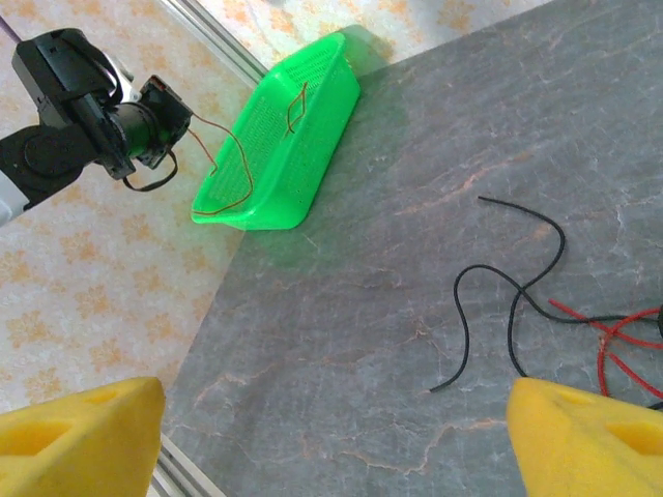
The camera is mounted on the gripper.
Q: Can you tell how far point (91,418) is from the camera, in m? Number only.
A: 0.070
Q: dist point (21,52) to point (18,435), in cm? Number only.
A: 42.5
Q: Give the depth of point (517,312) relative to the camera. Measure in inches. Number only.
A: 13.9
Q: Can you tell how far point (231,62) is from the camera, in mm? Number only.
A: 828
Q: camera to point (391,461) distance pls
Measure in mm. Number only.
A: 362
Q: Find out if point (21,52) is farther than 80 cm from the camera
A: no
